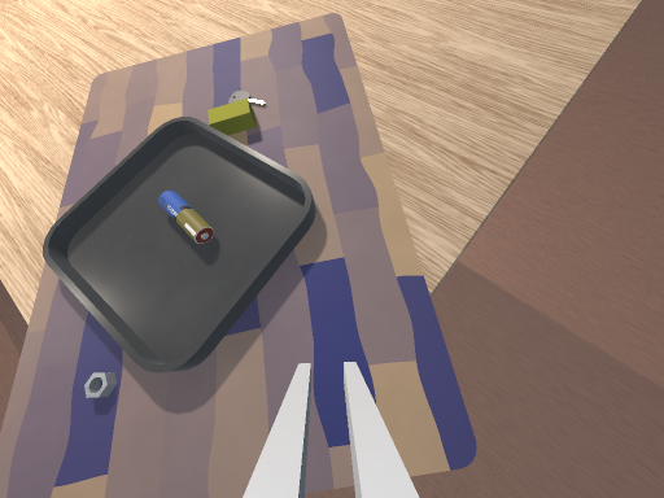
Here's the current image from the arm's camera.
The block near [232, 117] is how far from the camera?
32.3cm
The spot at pixel [214, 38] is how far from the camera?
42.6cm
The key near [244, 94] is how far from the camera?
36.3cm
The tray near [160, 261] is how far from the camera?
28.4cm
The spot at pixel [400, 403] is how far from the camera?
21.1cm
The spot at pixel [438, 118] is how far from the camera?
30.9cm
Tell me if the battery near [186, 217] is farther away than the spot at pixel [528, 427].
no
Find the depth of the nut near [95, 384].
24.3cm
